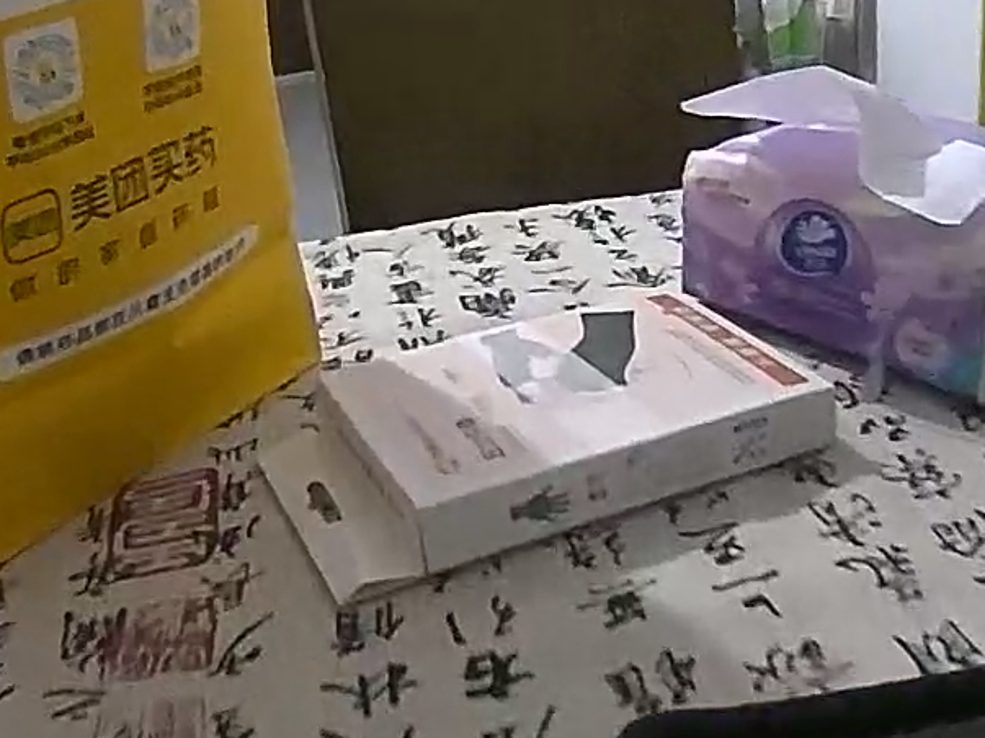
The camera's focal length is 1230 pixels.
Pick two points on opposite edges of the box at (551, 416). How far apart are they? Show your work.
True size ≈ 15.5 cm
Edge pixels: (282, 505), (765, 346)
Size in the image = sqrt((765 - 282)^2 + (505 - 346)^2) = 508 px
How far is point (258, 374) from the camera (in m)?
0.399
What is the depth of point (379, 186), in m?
1.062
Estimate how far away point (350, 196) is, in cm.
105.7
